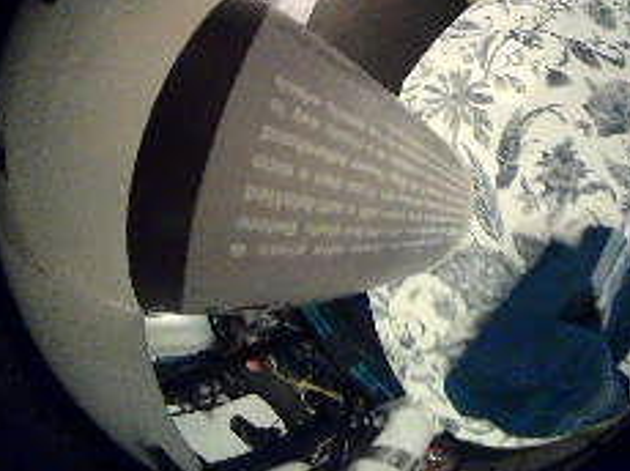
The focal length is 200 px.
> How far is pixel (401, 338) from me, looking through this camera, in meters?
0.302 m.
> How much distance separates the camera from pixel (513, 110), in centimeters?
14.2 cm.
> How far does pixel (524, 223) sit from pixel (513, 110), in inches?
5.7 in.
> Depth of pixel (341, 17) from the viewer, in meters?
1.125 m.
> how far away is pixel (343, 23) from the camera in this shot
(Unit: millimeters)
1116 mm.
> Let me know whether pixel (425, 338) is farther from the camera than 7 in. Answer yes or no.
Yes.
